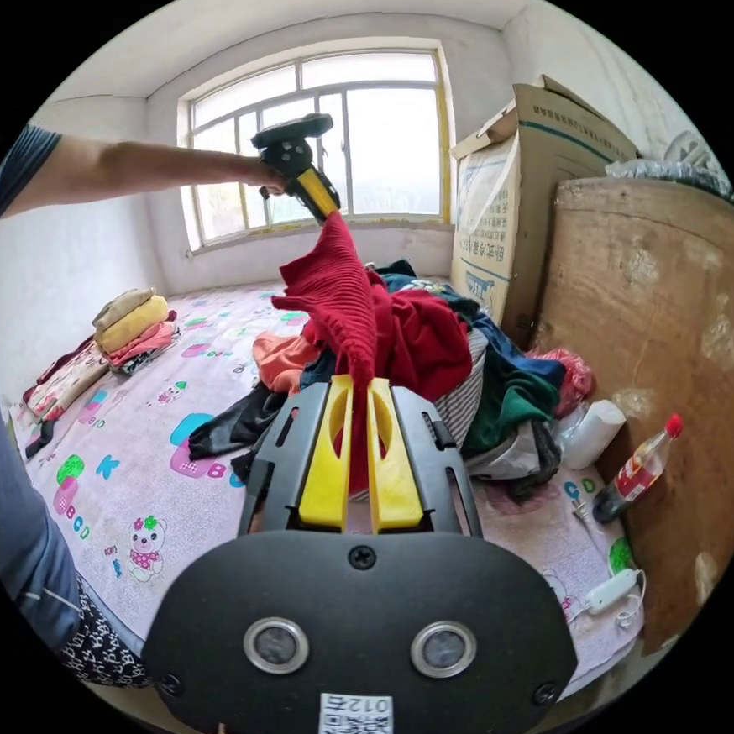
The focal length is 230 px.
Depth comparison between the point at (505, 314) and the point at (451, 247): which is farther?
Of the point at (505, 314) and the point at (451, 247), the one sitting further away is the point at (451, 247).
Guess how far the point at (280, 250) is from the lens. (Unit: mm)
In camera coordinates, the point at (280, 250) has a depth of 2285 millimeters.
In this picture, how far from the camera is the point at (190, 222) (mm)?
The point at (190, 222) has a depth from the camera of 2070 millimeters.
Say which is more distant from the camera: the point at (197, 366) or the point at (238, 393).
Out of the point at (197, 366) and the point at (238, 393), the one further from the camera is the point at (197, 366).
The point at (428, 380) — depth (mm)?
The point at (428, 380) lies at roughly 471 millimeters from the camera.
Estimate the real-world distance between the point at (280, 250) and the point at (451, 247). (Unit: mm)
Measured point to point, the point at (280, 250) and the point at (451, 247) are 1809 millimeters apart.
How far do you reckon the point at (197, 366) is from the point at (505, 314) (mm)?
The vector from the point at (197, 366) to the point at (505, 314) has a length of 1457 millimeters.
